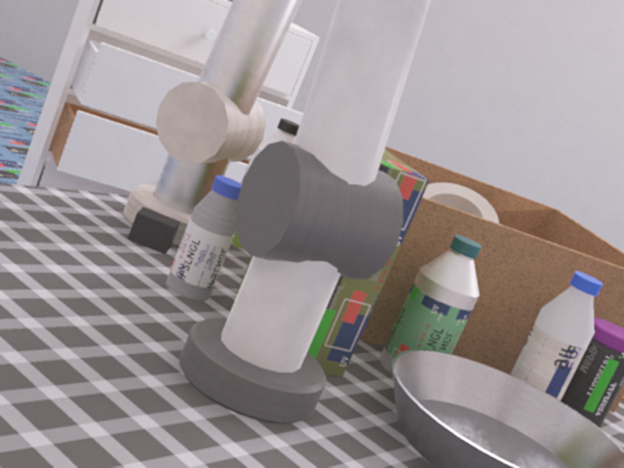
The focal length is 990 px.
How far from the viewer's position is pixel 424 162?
1349 mm

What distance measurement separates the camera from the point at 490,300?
3.621 feet

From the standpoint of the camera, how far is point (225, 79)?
1105 mm

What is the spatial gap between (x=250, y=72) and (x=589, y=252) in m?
0.533

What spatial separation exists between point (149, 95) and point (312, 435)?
5.475 feet

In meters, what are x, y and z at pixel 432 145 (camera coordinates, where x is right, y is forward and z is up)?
(0.537, 4.414, 0.393)

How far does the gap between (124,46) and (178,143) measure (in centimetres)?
161.3

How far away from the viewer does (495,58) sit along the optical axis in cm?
428.0

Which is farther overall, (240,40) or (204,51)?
(204,51)

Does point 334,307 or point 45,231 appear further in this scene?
point 45,231

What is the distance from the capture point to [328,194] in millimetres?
754

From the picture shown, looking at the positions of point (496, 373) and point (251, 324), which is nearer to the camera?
point (251, 324)

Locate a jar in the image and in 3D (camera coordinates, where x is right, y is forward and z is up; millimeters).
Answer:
[598,373], at (307, 1064, -150)

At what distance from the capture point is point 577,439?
96.7 cm

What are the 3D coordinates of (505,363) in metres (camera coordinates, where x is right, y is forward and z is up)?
(0.222, 1.137, -0.148)

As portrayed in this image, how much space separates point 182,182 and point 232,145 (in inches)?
2.85

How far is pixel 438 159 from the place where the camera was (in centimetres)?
440.9

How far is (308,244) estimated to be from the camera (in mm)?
758
